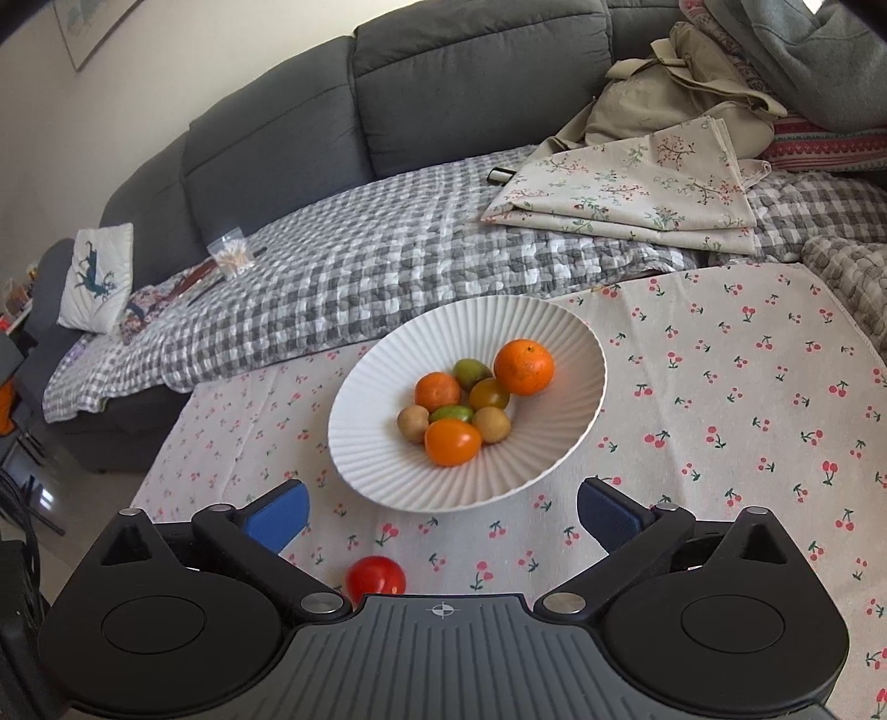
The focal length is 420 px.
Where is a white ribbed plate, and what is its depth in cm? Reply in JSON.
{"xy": [576, 344], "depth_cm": 29.9}
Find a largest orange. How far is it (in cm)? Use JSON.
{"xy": [523, 366], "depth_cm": 28.2}
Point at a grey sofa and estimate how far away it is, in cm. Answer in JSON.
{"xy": [476, 72], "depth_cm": 65.8}
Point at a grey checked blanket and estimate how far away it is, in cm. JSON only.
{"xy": [387, 266], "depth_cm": 46.3}
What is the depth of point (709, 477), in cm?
21.9
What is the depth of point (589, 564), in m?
0.212
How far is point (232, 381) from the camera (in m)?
0.523
